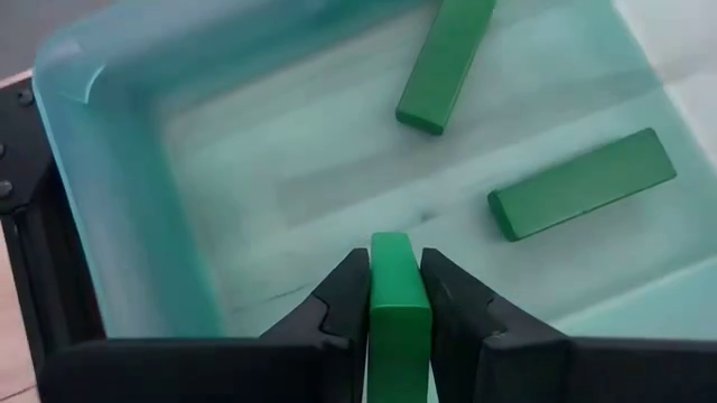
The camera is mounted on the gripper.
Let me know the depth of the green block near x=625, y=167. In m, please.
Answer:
0.156 meters
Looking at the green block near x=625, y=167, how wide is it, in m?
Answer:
0.023 meters
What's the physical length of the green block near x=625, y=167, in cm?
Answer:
7.6 centimeters
